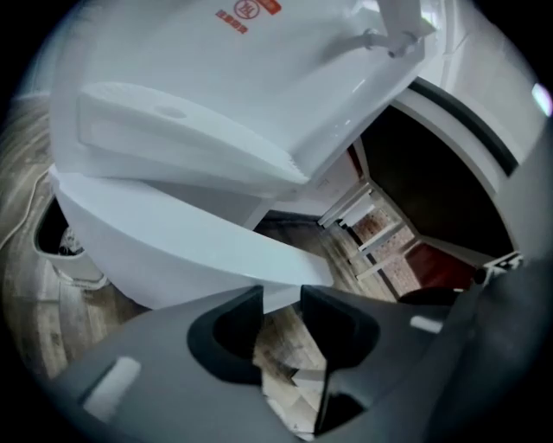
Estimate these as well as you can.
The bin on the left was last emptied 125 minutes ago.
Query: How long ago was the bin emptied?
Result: The bin was emptied 125 minutes ago.
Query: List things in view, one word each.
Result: Gripper, bin, stickers, floor
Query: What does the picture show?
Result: A gripper with black fingers faces a large glossy white object with curved parts, in a room with a wood-look floor.
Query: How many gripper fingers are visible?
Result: Two gripper fingers are visible.
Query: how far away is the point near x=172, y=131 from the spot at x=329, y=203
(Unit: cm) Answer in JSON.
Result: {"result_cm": 130.3}
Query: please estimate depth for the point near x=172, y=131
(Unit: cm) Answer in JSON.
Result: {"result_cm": 4.6}
